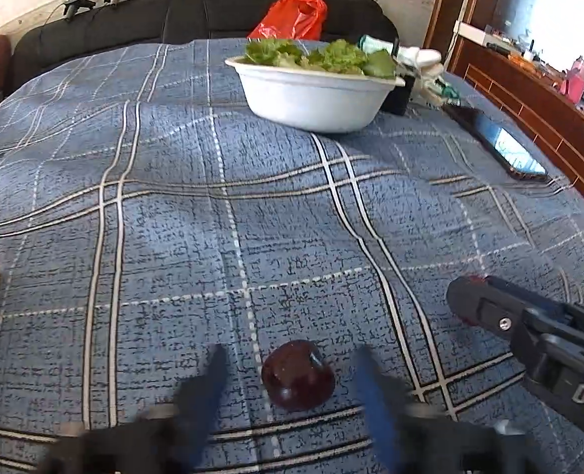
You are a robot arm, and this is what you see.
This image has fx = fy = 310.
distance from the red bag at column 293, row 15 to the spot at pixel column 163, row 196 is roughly 90 cm
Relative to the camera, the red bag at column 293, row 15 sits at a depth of 77 cm.
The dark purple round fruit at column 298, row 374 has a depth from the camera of 11 cm.
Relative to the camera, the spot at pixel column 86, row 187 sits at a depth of 18 cm.
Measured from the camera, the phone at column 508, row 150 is 29 cm away.
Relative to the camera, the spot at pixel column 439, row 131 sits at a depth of 29 cm.
